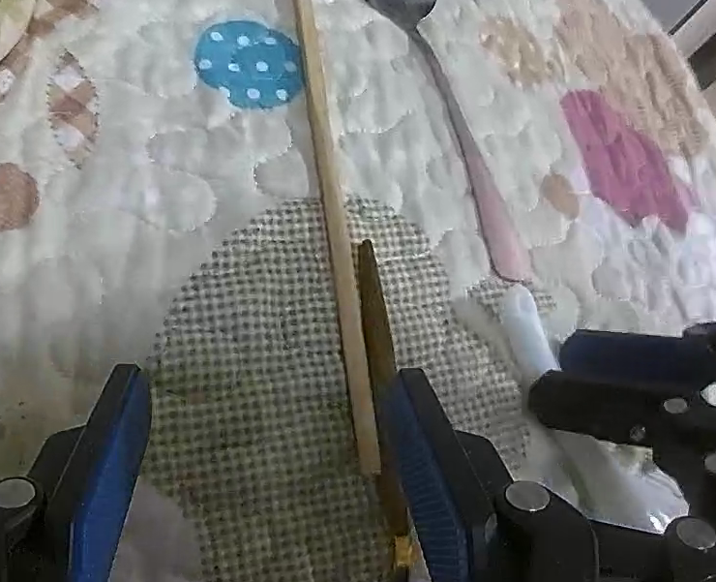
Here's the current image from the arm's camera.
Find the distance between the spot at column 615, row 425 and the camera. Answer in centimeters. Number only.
15.8
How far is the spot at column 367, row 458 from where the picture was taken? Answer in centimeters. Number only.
15.8
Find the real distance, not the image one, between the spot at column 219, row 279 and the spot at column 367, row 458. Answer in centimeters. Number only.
6.4
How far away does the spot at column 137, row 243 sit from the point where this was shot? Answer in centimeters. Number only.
15.6
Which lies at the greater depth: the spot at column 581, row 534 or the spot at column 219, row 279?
spot at column 219, row 279
